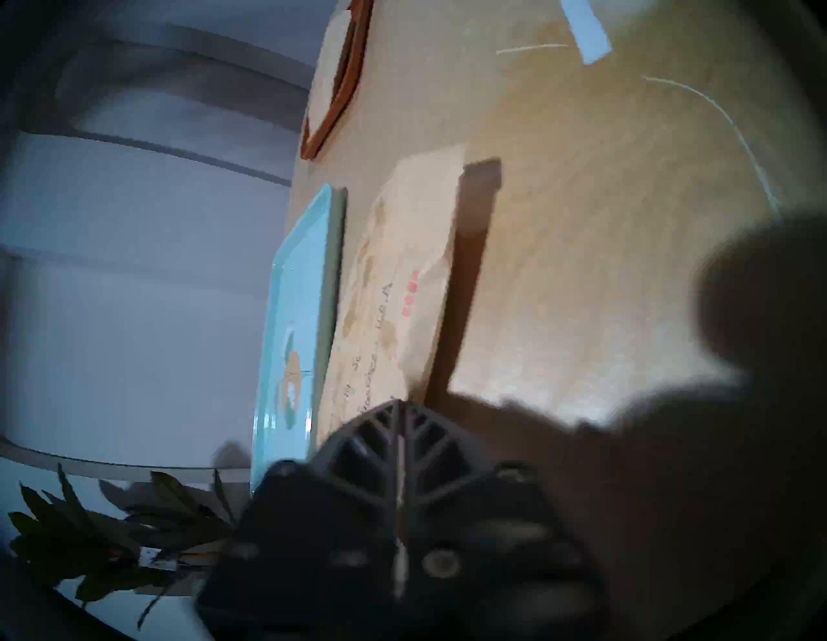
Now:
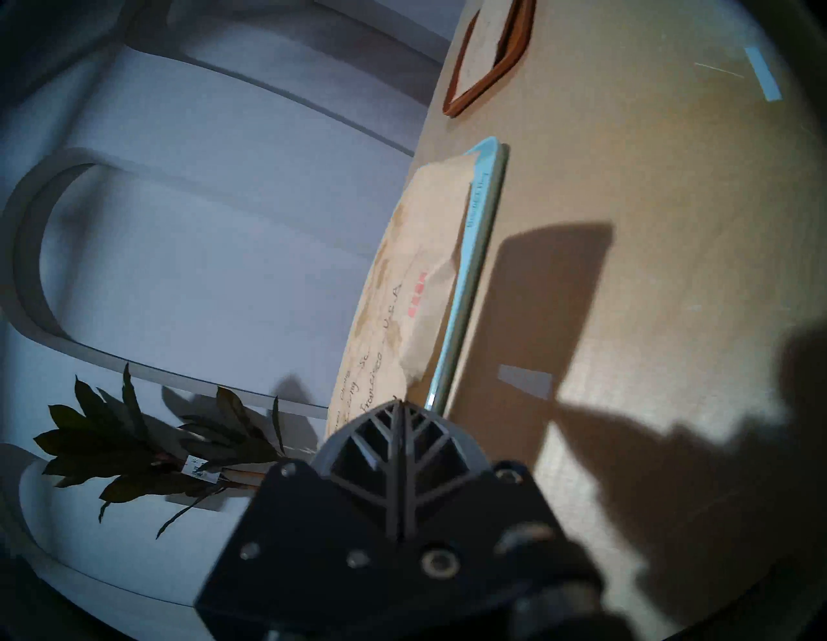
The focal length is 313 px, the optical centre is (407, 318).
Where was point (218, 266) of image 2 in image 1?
[131, 341]
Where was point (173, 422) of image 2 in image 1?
[118, 515]
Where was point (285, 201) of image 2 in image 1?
[189, 261]
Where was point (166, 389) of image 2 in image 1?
[102, 482]
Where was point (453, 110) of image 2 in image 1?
[309, 153]
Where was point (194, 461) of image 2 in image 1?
[149, 552]
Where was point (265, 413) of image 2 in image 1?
[208, 487]
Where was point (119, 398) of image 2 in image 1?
[62, 498]
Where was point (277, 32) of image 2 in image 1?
[163, 91]
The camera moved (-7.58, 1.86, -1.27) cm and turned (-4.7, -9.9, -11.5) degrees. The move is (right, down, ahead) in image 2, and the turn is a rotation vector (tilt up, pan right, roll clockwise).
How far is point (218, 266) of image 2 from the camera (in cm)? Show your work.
Same point in image 1: (131, 341)
Lens distortion: too large to triangulate
Depth ≈ 133.5 cm
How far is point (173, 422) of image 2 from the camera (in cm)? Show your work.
Same point in image 1: (118, 515)
Lens distortion: too large to triangulate
Depth ≈ 110.7 cm
